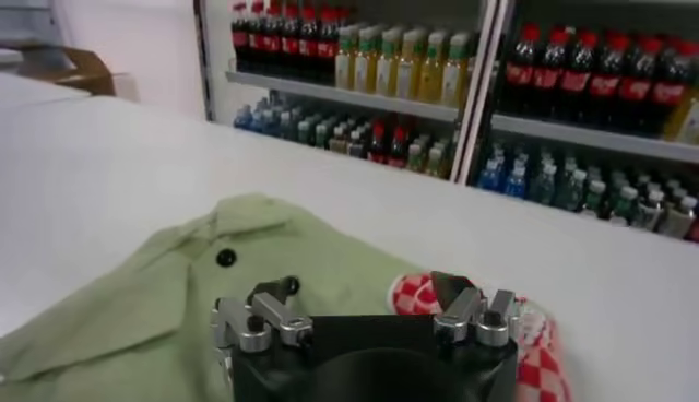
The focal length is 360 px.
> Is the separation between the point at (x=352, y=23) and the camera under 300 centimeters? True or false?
true
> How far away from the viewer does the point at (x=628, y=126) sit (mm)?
972 millimeters
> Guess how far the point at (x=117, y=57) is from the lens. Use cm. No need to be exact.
240 centimeters
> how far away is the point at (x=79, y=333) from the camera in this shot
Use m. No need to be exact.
0.22 meters
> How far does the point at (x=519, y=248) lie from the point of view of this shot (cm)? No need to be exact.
35 centimeters
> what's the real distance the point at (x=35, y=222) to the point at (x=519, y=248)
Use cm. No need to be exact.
46 centimeters
